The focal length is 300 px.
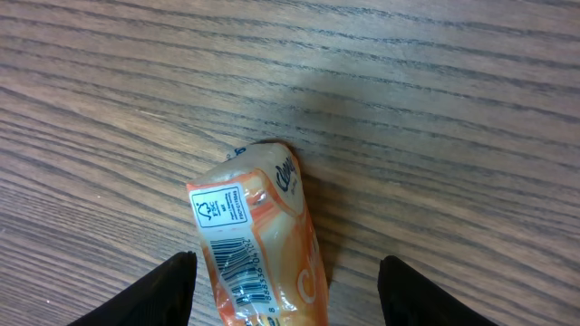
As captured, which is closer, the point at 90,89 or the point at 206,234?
the point at 206,234

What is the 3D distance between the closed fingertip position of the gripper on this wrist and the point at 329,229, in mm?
44

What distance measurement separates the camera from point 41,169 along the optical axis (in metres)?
0.148

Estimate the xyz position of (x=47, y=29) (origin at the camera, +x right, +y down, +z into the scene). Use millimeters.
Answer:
(-112, -62, 136)

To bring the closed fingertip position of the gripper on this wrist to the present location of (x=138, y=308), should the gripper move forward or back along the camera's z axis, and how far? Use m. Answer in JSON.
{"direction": "back", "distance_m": 0.033}

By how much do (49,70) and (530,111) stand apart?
212 millimetres

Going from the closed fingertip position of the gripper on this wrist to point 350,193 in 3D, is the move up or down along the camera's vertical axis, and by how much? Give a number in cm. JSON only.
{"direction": "up", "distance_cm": 2.1}

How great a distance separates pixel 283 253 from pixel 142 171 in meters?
0.091

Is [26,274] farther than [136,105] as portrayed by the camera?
Yes

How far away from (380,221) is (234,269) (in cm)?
7.2

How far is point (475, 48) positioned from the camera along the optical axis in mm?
114

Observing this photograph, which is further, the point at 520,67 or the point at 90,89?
the point at 90,89

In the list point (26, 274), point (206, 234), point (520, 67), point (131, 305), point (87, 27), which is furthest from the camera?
point (26, 274)

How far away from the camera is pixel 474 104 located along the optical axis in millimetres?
117

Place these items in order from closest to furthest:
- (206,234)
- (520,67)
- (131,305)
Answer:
(131,305) → (206,234) → (520,67)

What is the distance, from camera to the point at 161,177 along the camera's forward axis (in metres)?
0.140

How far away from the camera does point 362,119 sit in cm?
12.4

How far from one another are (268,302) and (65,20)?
0.151 metres

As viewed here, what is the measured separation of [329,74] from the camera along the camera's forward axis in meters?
0.123

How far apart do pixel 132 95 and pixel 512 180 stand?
169 mm

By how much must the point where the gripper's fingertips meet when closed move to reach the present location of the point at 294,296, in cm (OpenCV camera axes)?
(0.2, 0.5, -0.8)

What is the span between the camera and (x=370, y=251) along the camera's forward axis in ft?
0.436

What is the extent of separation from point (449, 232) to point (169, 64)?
0.471ft

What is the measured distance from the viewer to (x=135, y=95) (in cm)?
13.5

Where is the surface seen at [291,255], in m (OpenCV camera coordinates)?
(0.001, 0.028, 0.087)

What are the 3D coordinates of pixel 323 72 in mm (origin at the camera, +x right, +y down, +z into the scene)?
(15, -37, 123)

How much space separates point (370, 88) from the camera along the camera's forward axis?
0.121 metres
